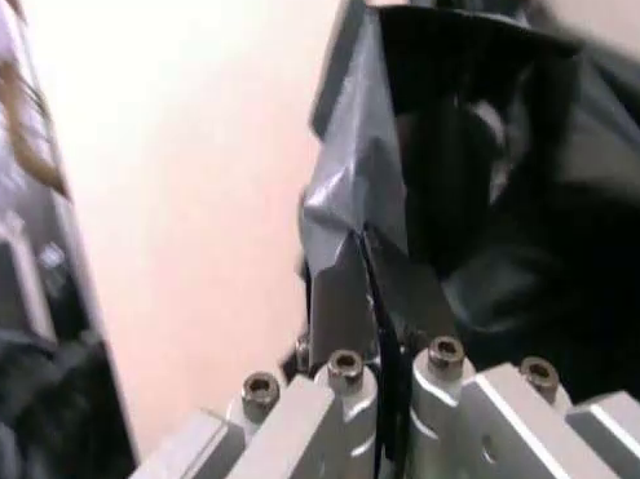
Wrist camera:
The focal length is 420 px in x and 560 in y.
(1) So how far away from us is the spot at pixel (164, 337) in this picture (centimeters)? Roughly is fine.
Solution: Roughly 55 centimeters from the viewpoint.
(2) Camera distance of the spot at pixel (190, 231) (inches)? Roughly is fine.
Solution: It's roughly 19 inches from the lens.
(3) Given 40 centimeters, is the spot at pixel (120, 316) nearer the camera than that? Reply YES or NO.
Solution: NO
